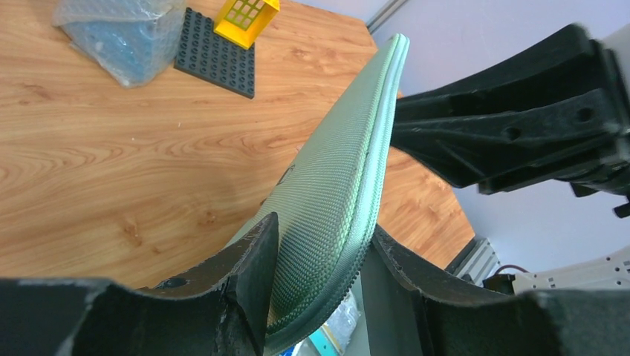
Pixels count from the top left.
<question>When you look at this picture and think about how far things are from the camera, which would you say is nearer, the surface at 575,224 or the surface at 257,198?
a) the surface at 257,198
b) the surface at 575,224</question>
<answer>a)</answer>
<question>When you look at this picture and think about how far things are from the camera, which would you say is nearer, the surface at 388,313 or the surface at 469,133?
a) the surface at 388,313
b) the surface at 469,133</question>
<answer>a)</answer>
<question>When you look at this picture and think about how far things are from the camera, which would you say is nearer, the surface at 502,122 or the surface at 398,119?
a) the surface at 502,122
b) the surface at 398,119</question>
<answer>a)</answer>
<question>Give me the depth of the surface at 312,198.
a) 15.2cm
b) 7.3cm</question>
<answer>a)</answer>
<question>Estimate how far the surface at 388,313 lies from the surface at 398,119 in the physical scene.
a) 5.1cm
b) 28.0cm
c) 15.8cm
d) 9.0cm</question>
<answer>c)</answer>
